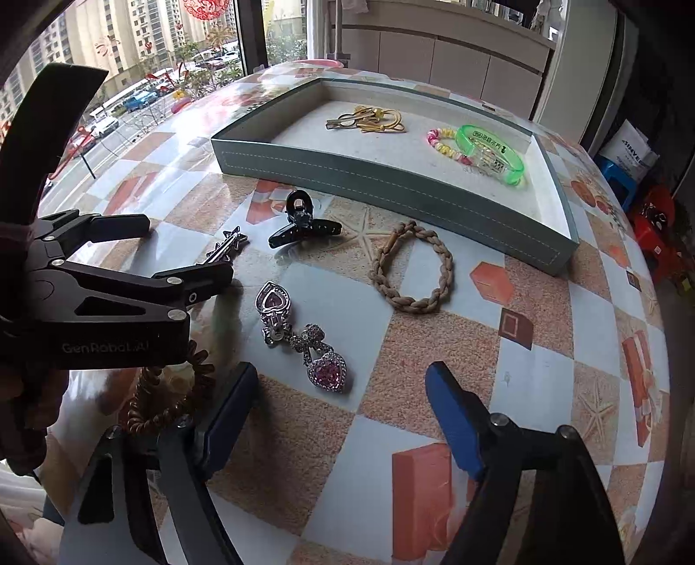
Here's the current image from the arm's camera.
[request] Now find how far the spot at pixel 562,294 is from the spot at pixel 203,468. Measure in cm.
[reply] 22.3 cm
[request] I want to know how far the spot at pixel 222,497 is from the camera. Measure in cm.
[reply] 9.0 cm
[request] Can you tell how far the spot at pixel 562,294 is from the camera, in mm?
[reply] 143 mm
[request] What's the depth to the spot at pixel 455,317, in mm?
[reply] 136 mm
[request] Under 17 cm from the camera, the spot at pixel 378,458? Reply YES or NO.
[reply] YES
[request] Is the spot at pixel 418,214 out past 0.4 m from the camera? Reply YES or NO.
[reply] NO
